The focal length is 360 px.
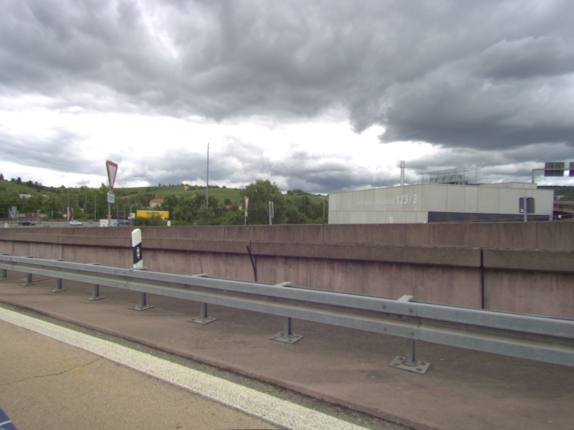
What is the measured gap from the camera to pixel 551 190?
59063 millimetres

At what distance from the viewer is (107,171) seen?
11.3m

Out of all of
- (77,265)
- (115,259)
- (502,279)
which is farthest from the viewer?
(77,265)

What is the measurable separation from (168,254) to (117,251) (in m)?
1.63

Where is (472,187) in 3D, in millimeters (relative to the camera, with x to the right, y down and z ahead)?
(27133, -3868, 54926)

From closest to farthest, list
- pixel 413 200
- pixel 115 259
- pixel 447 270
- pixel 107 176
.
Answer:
pixel 447 270 → pixel 115 259 → pixel 107 176 → pixel 413 200

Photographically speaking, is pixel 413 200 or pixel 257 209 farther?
pixel 257 209

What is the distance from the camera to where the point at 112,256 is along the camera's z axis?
7.39 meters

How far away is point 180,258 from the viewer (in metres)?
6.29

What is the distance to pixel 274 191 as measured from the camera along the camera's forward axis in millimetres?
79081

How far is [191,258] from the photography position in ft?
20.1

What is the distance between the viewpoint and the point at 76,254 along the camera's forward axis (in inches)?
318

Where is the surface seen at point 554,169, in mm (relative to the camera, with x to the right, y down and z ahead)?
(51754, -8662, 73904)

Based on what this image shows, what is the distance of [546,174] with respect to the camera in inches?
2950

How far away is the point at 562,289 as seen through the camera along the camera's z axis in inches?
140

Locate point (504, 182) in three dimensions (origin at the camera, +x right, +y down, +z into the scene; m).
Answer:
(38.56, -5.56, 67.17)

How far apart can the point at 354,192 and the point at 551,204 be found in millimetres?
30856

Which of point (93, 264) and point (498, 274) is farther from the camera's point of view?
point (93, 264)

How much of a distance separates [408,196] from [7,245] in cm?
5338

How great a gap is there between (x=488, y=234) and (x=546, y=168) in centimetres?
7887

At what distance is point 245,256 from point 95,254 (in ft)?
13.8

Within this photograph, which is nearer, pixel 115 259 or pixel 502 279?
pixel 502 279

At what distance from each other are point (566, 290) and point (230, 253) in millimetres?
4111
